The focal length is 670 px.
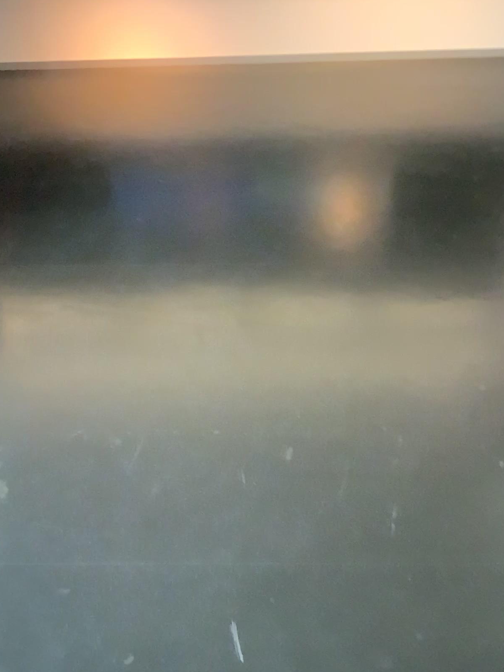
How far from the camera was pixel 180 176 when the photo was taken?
4.78 m

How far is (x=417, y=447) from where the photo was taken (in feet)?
8.67

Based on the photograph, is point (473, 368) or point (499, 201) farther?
point (499, 201)

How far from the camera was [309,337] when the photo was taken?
3229mm

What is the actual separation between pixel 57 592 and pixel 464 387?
1.82 meters

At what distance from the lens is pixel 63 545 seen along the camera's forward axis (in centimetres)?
234

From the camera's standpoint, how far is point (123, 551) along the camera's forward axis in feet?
7.60

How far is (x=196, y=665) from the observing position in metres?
1.99

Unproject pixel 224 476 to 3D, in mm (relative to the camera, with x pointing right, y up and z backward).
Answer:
(-104, -536, -2567)

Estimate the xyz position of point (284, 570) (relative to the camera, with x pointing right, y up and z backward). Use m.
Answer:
(0.11, -0.78, -2.23)

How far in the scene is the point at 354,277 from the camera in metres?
3.63

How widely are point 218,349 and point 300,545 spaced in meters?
1.14

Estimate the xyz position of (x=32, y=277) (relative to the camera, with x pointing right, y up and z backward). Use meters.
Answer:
(-1.23, 0.33, -3.77)

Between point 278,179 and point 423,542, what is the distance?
3000 mm

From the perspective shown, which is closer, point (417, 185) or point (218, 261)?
point (218, 261)

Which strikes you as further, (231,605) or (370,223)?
(370,223)

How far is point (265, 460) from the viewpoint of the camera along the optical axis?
2.62 meters

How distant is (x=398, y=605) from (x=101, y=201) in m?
3.33

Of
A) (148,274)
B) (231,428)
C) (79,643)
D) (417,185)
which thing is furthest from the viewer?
(417,185)

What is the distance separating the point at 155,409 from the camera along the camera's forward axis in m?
2.87

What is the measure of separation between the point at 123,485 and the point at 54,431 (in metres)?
0.44

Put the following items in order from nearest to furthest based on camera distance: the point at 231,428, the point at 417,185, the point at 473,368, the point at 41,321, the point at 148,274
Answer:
1. the point at 231,428
2. the point at 473,368
3. the point at 41,321
4. the point at 148,274
5. the point at 417,185

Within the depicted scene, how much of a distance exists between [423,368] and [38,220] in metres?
2.69
